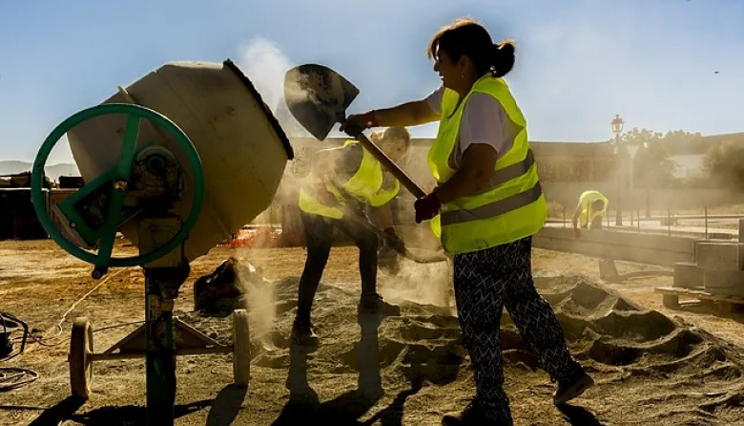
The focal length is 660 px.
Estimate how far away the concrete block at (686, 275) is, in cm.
669.9
